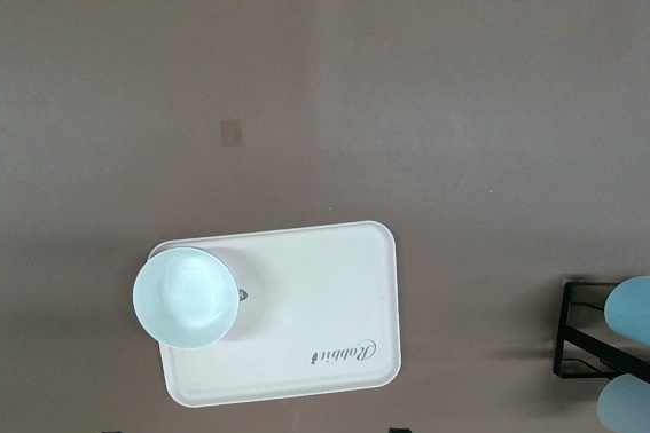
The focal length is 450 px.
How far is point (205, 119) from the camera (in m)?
0.52
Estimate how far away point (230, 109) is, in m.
0.52
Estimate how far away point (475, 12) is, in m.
0.51
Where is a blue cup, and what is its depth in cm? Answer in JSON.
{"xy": [633, 313], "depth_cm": 47.4}
